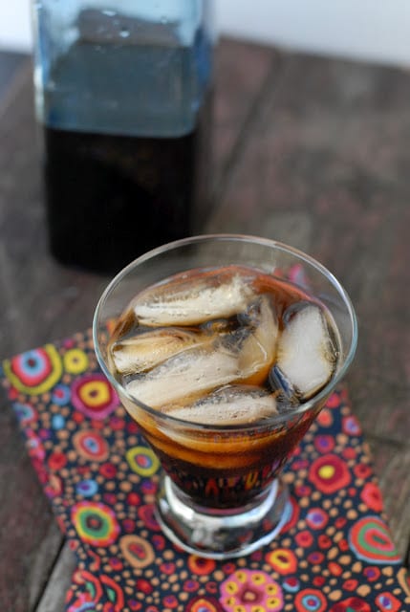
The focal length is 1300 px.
The distance separating the ice cube at (194, 299) and the glass base at (222, 522) is roughly 92 mm.
Seen from the camera, the ice cube at (194, 299) lies at a depth of 521 mm.
The 3D distance between point (231, 56) and point (1, 152) comes to 166 mm.
Seen from the camera, the glass base lies at a depth of 531 mm.
Comparing how far point (206, 382) and point (1, 152) are from the camera, the nearer is point (206, 382).
Point (231, 56) has a depth from the camera of 791 mm.
Point (262, 278) is at a depth of 535 mm.
